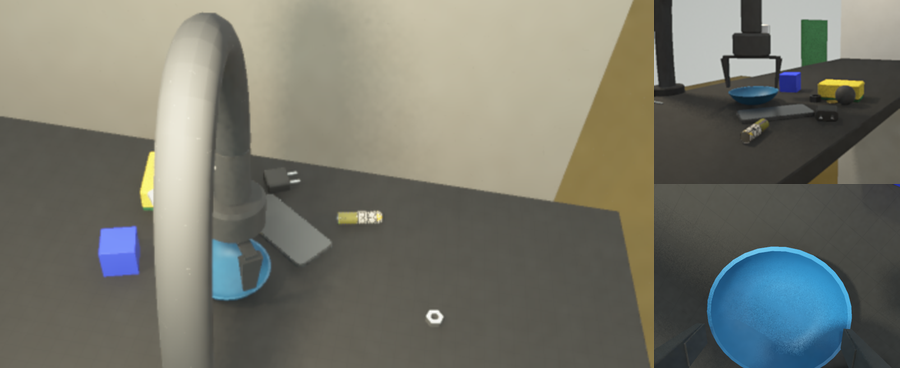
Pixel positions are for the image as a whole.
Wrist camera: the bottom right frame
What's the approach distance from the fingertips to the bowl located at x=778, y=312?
3.2 cm
